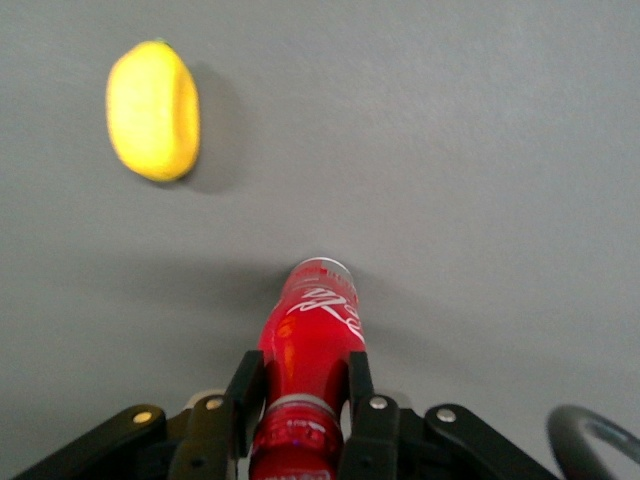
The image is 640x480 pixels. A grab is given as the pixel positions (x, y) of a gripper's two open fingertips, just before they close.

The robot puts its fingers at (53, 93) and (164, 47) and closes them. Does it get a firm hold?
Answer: No

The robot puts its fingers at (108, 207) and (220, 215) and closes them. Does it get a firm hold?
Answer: No

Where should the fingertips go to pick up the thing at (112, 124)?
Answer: [[105, 115], [226, 118]]

